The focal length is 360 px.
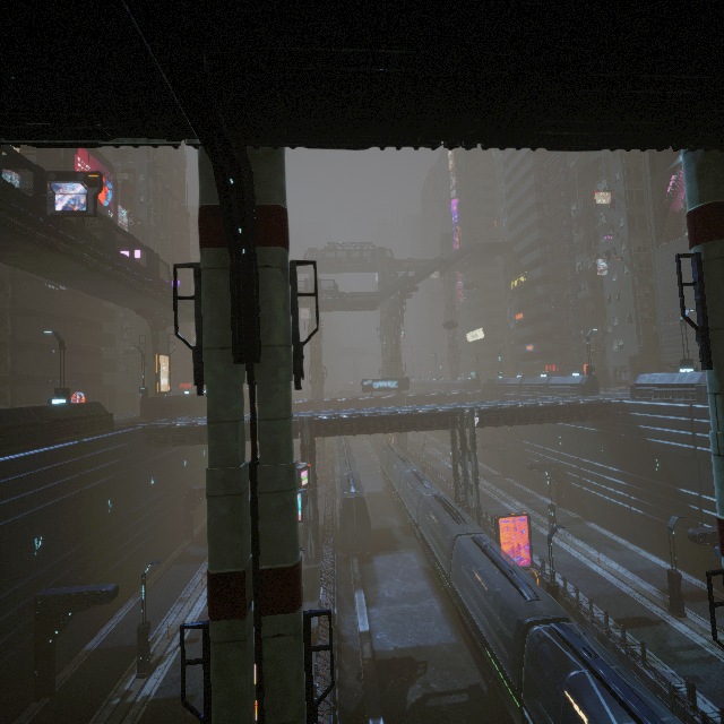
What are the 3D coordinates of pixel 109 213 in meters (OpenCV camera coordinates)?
(-28.29, -16.64, 40.50)

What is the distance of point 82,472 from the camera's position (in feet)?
70.6

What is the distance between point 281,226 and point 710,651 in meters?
28.6

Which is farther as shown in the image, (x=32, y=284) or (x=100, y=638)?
(x=32, y=284)

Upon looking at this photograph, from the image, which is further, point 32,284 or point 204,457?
point 204,457

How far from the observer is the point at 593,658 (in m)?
11.8

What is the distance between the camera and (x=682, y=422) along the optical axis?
82.9ft

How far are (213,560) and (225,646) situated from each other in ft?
6.62

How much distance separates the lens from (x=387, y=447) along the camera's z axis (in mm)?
55250

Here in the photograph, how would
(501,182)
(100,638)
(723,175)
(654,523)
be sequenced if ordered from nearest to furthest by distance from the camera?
(723,175), (100,638), (654,523), (501,182)

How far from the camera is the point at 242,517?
8.79 meters

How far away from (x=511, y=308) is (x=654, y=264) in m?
31.3

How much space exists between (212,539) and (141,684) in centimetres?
1687

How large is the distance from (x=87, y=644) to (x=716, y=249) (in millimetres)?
34627

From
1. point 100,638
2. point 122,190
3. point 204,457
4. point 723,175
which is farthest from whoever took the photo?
point 122,190

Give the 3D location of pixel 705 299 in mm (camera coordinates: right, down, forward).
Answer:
(9936, -1817, 10477)

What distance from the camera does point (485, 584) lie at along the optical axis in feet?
57.7

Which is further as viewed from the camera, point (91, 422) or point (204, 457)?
point (204, 457)

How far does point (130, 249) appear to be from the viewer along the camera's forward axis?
2902cm

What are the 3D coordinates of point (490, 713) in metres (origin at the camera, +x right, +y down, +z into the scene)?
(5.99, 16.37, 16.88)

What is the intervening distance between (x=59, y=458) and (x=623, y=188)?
60974 millimetres

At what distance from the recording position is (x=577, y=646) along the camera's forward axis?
40.5 feet

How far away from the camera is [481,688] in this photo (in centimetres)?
1823
